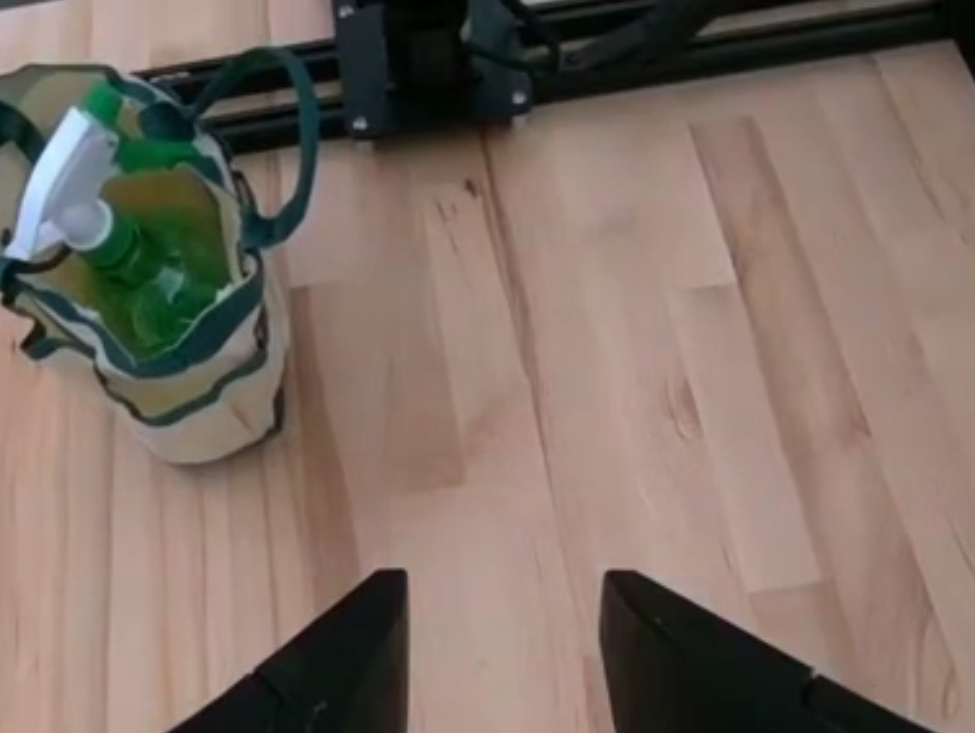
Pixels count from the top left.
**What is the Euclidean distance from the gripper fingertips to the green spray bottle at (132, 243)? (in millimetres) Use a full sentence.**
The gap from the gripper tips to the green spray bottle at (132, 243) is around 363 millimetres.

